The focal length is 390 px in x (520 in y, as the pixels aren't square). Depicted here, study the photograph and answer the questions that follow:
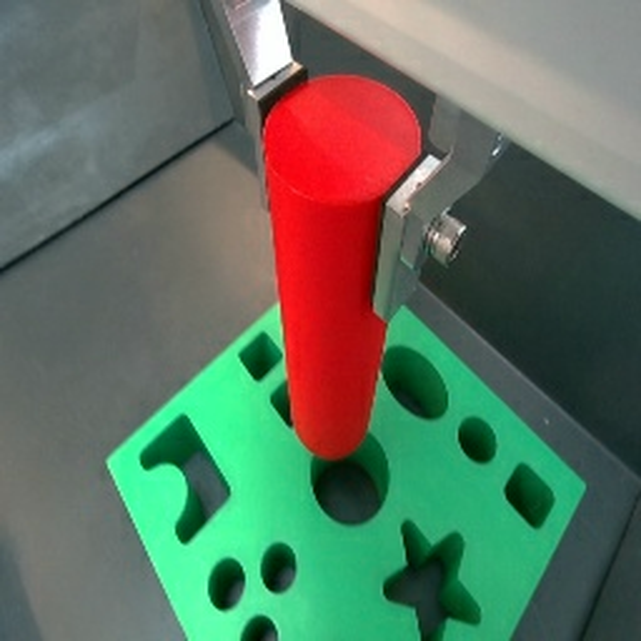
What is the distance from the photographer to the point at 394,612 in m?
0.22

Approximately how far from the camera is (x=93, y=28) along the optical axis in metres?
0.45

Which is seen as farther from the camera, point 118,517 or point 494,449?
point 118,517

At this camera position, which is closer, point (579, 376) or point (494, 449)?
point (494, 449)

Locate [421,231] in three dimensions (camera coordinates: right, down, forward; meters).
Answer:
(0.031, -0.019, 0.112)

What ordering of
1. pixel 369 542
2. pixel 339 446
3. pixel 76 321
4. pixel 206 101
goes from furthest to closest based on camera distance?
pixel 206 101 → pixel 76 321 → pixel 369 542 → pixel 339 446

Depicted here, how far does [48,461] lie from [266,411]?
191 millimetres

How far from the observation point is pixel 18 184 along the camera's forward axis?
0.42 metres

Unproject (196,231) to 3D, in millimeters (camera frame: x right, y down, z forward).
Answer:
(-131, -75, 437)

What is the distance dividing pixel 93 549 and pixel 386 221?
291 millimetres

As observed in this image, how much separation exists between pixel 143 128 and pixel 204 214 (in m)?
0.12

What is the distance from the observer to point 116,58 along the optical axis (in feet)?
1.52

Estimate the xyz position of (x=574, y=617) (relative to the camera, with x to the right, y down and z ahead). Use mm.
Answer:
(178, 152, 263)

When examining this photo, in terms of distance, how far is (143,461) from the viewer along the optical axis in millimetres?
272

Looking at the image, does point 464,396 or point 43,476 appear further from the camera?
point 43,476

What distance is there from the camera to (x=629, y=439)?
0.980ft

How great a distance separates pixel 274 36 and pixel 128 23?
443mm

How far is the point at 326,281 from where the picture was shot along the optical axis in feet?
0.45

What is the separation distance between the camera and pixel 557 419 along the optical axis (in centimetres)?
32.8

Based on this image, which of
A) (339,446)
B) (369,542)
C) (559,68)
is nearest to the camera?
(559,68)

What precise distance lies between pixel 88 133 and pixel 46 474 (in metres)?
0.29

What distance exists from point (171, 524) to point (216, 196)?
303mm

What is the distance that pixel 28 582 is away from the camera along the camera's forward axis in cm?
27.7
